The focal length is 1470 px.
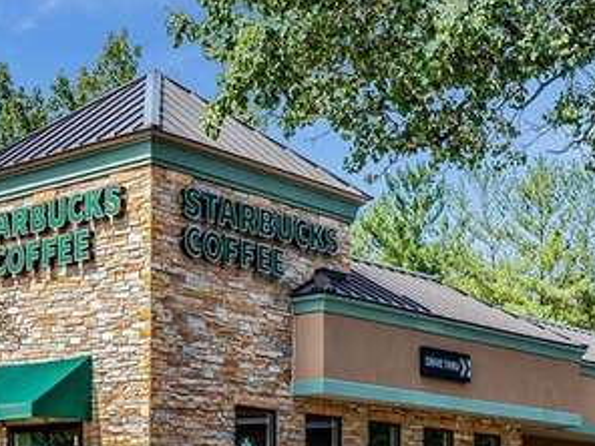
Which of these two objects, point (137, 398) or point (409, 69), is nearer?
point (409, 69)

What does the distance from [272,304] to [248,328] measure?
0.79 meters

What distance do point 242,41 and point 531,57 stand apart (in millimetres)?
2480

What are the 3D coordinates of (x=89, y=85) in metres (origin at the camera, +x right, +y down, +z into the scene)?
(-5.13, -3.40, 35.99)

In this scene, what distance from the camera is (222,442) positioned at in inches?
916

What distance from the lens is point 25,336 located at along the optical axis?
953 inches

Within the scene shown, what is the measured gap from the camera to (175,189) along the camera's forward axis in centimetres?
2308

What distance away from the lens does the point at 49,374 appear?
22.8 meters

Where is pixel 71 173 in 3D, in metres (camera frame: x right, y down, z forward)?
(-3.69, -0.80, 23.80)

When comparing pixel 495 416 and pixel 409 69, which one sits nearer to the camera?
pixel 409 69

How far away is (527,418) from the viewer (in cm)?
2883

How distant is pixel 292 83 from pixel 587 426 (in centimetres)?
2114

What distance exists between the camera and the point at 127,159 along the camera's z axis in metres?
23.0

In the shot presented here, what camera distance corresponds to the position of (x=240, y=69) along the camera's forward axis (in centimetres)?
1282

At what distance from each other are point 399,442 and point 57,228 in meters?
7.63

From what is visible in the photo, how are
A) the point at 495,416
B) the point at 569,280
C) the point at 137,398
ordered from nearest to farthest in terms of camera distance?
the point at 137,398
the point at 495,416
the point at 569,280

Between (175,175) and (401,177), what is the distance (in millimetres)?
29387

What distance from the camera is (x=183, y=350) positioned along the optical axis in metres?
22.8

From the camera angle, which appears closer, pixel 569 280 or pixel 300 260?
pixel 300 260

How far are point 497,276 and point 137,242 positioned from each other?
30.1 metres

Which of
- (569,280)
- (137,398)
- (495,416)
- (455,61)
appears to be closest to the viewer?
(455,61)

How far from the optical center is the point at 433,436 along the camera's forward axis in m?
28.0

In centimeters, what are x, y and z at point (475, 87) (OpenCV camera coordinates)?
(156, -119, 1299)
